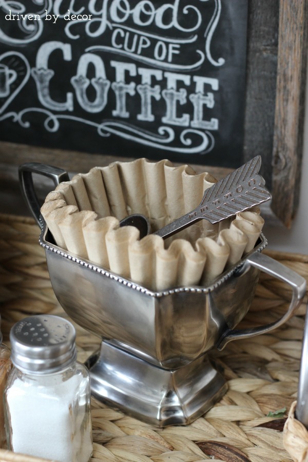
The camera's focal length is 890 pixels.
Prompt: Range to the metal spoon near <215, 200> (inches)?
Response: 24.7 inches

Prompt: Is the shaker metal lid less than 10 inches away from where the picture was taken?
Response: No

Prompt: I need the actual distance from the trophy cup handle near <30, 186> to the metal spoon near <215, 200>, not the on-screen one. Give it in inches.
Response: 7.0 inches

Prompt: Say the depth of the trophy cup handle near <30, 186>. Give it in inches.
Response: 28.7 inches

